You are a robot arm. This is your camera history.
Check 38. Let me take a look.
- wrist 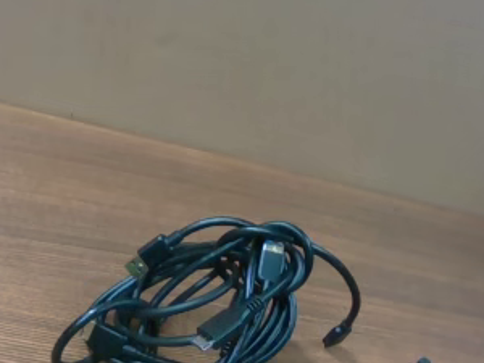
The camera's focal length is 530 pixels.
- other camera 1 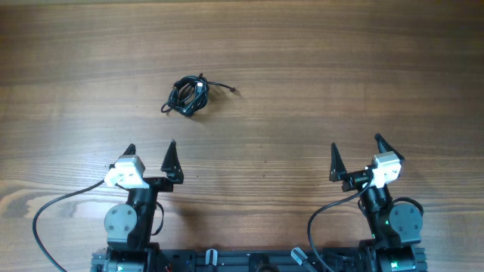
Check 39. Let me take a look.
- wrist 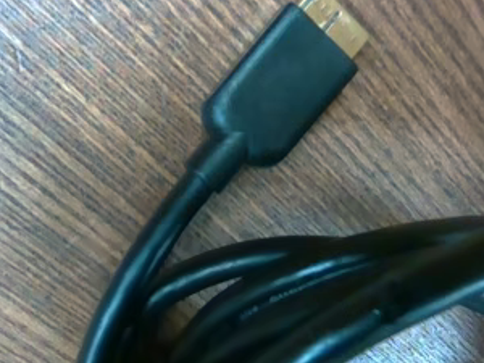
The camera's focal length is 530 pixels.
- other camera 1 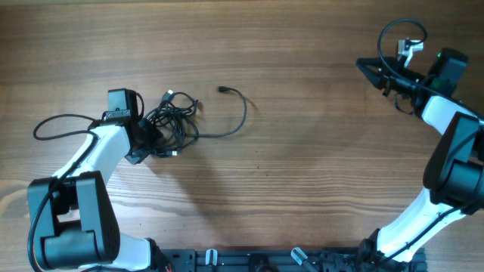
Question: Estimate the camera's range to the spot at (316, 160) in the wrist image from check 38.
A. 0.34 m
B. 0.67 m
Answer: B

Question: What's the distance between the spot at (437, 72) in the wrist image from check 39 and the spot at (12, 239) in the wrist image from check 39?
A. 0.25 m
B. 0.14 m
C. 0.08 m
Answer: C

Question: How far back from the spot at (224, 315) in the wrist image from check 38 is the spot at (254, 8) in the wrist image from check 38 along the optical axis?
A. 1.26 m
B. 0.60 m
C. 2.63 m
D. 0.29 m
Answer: D

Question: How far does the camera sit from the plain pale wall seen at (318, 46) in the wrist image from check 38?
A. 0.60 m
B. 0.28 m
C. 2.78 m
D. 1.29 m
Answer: A

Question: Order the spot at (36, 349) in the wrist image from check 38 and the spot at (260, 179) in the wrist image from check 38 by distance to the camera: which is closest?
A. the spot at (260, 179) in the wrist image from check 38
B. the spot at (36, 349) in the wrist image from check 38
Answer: B

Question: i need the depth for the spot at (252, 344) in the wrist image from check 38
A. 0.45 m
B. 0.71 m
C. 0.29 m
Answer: C

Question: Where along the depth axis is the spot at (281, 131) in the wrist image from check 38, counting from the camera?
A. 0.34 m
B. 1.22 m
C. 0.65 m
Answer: C

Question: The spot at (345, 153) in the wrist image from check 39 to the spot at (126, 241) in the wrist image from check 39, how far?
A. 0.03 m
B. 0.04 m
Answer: B

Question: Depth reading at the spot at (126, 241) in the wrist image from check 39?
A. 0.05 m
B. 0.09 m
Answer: B

